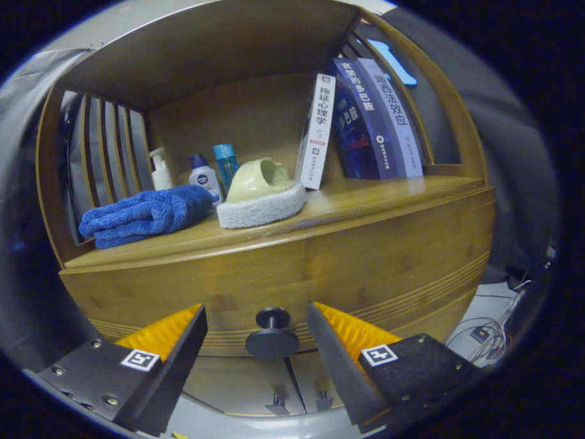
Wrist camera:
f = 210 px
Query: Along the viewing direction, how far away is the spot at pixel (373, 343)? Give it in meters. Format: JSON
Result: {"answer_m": 0.084}
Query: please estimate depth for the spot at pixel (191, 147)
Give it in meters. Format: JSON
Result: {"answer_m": 0.466}
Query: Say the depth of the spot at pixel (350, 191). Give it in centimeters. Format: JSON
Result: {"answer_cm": 24.5}
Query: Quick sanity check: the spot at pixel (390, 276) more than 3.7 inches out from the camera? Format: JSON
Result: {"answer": true}
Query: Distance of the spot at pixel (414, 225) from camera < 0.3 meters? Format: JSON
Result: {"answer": true}
